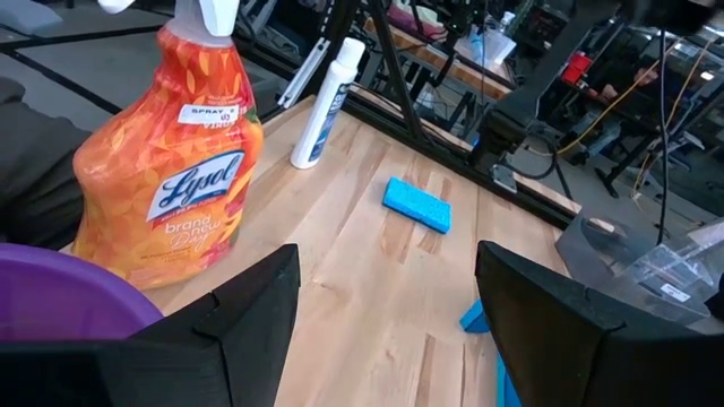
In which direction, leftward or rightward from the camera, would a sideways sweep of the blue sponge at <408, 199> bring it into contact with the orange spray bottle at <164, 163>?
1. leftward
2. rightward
1
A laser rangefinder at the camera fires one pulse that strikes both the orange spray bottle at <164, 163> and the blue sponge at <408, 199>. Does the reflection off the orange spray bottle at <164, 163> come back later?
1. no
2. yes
1
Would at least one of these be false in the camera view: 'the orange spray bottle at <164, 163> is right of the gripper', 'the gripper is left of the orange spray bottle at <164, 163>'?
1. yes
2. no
1
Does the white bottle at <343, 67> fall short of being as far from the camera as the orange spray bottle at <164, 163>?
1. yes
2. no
2
